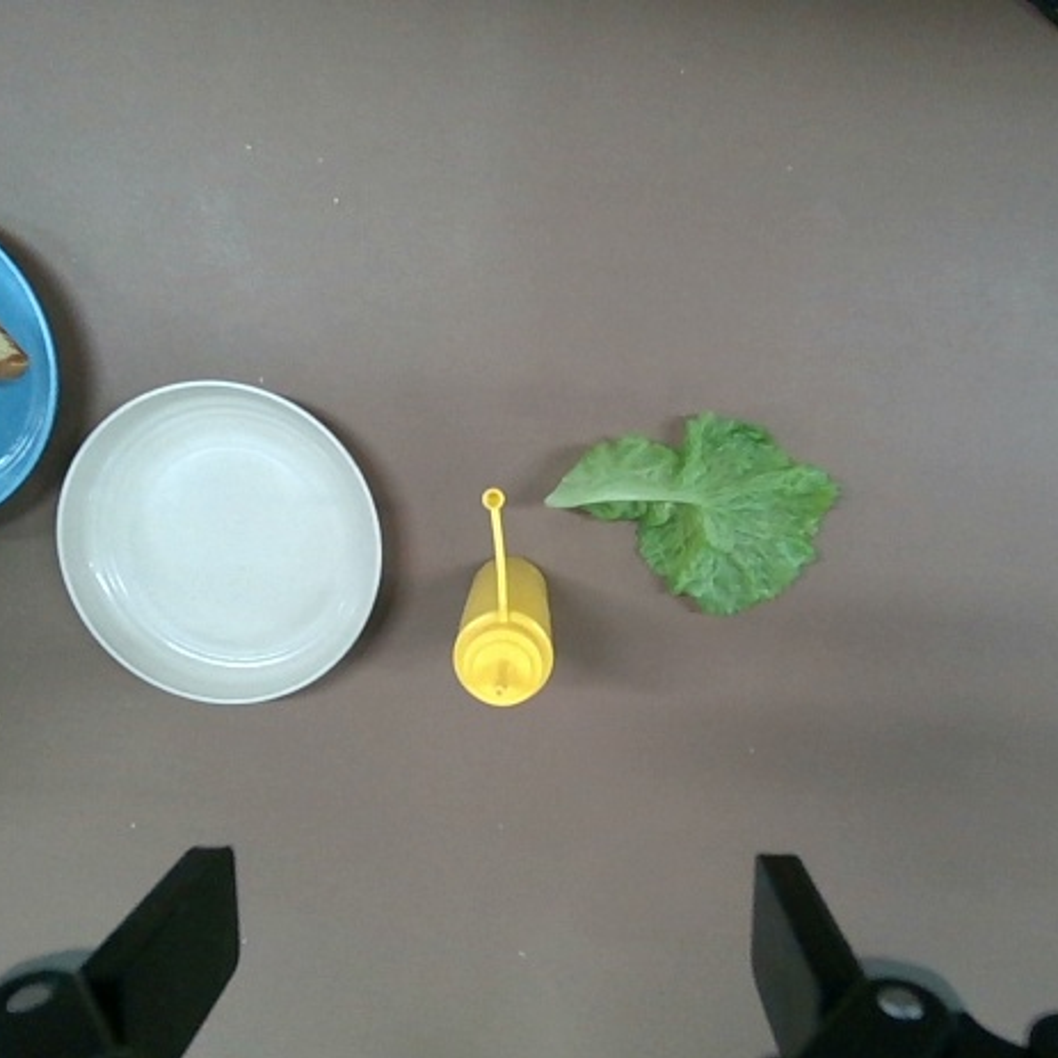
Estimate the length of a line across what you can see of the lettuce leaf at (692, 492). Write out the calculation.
Real size ≈ 14.2 cm
Opposite edges: (616, 438), (802, 571)
Size in pixels = √((802 − 616)² + (571 − 438)²) = 229 px
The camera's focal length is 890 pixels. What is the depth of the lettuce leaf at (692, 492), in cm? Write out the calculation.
Distance from the camera = focal length × real size / size in pixels = 890 × 14.2 / 229 = 55.2 cm
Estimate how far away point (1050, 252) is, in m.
0.519
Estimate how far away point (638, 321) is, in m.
0.530
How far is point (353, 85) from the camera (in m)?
0.506
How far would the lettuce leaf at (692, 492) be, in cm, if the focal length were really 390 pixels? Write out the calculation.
Distance from the camera = focal length × real size / size in pixels = 390 × 14.2 / 229 = 24.2 cm
